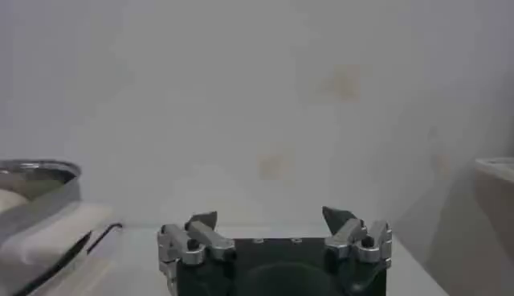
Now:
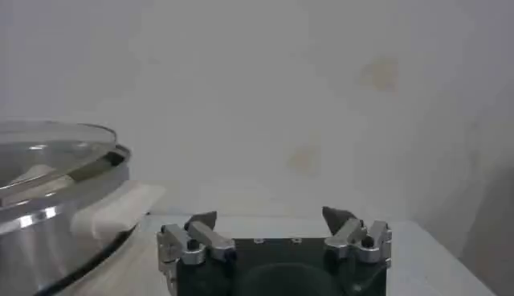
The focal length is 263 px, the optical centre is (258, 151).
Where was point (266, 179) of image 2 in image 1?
[235, 191]
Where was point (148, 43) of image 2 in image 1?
[115, 60]
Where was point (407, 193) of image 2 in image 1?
[373, 201]
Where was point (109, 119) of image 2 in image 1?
[78, 134]
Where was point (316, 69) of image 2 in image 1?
[280, 83]
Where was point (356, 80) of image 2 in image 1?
[319, 93]
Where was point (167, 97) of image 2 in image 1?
[135, 112]
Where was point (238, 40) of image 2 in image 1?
[203, 56]
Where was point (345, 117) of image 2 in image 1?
[310, 129]
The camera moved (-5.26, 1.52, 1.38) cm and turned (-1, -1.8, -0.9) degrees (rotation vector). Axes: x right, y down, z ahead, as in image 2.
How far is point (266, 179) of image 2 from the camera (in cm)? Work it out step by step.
In image 1: (235, 191)
Lens distortion: small
Corrected for the turn = (235, 191) rotated by (1, 1.8, 0.9) degrees = (243, 186)
Parallax in x = 243 - 266 = -23 px
Pixels from centre = 243 - 258 = -15 px
Depth = (focal length · move right - pixels from centre · move ahead) / parallax = (263 · (-5.26) - (-15) · 1.38) / (-23) = (-1383.38 - (-20.7)) / (-23) = -1362.68 / (-23) = 59.2 cm
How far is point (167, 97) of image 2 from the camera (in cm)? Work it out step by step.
In image 1: (135, 112)
Lens distortion: small
Corrected for the turn = (135, 112) rotated by (1, 1.8, 0.9) degrees = (145, 106)
Parallax in x = 145 - 167 = -22 px
Pixels from centre = 145 - 258 = -113 px
Depth = (focal length · move right - pixels from centre · move ahead) / parallax = (263 · (-5.26) - (-113) · 1.38) / (-22) = (-1383.38 - (-155.94)) / (-22) = -1227.44 / (-22) = 55.8 cm
